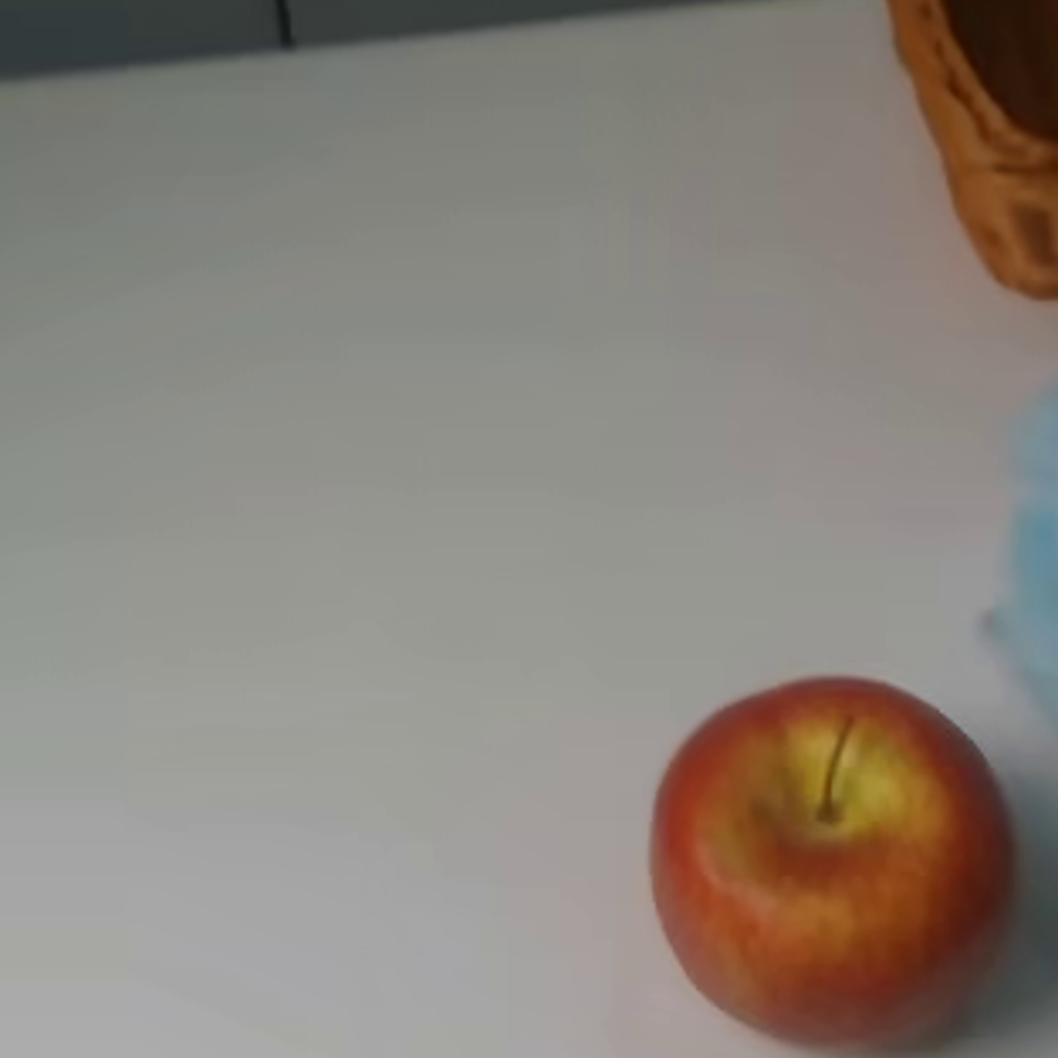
Is a finger opening of 0.12 m wide enough for the apple? Format: JSON
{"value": true}
what sideways direction should the apple move in to be centred in the image horizontally? Format: JSON
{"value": "left"}
